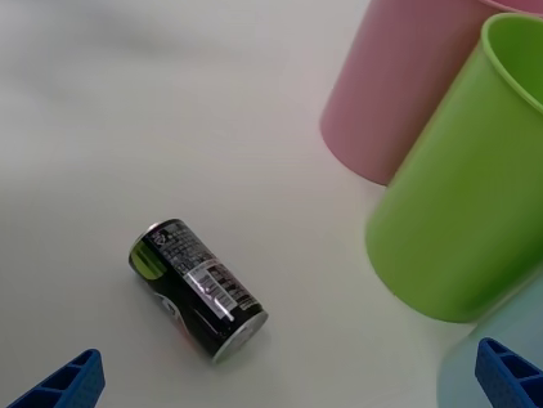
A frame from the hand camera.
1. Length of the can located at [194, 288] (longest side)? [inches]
4.3 in
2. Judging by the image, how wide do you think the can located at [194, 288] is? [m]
0.050 m
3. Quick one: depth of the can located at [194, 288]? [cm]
35.4 cm
